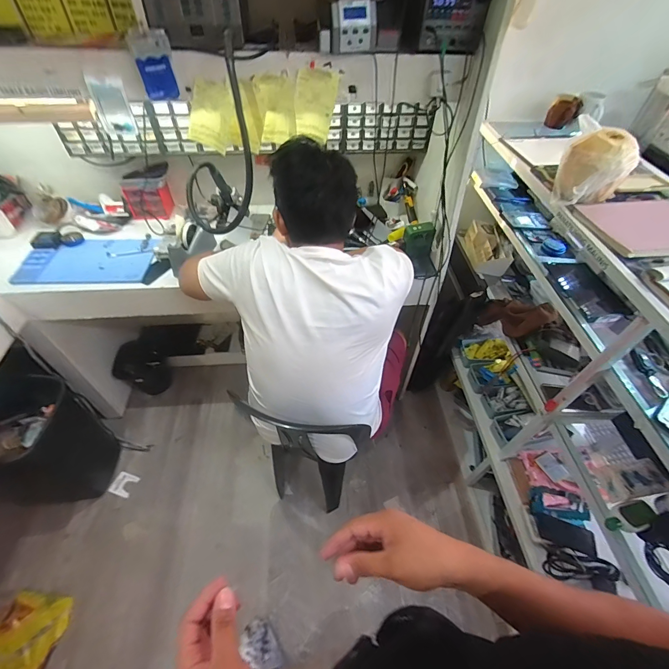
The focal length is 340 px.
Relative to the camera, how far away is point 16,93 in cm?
81.4

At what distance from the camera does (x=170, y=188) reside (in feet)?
4.18

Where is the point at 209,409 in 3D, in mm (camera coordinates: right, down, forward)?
(-593, 357, 1637)

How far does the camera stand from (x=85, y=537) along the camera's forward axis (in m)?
1.30

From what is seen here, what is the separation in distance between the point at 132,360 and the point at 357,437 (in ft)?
3.77

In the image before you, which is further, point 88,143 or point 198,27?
point 88,143

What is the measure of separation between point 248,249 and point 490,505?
4.279 feet

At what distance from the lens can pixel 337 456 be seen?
1014 millimetres

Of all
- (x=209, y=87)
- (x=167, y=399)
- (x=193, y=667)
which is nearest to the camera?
(x=193, y=667)

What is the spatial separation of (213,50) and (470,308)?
1141 mm

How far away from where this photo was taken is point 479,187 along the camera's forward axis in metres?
1.35

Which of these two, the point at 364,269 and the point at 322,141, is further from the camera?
the point at 322,141

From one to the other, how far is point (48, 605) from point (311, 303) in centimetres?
139.9

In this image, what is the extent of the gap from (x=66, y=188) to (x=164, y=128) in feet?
1.75

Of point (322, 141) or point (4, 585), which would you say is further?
point (4, 585)

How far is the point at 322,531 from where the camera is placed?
4.506 ft

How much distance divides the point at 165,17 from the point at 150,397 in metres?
1.48

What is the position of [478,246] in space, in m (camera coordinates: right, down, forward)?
(0.606, -0.370, 1.450)

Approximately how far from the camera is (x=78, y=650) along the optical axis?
3.627 feet

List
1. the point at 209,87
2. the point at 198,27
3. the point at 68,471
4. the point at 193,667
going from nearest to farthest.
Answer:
the point at 193,667 → the point at 198,27 → the point at 209,87 → the point at 68,471

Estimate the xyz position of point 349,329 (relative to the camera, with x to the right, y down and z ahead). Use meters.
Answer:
(0.034, -0.011, 0.772)

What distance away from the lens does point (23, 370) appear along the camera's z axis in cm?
119.6

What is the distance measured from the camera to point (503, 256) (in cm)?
141.3
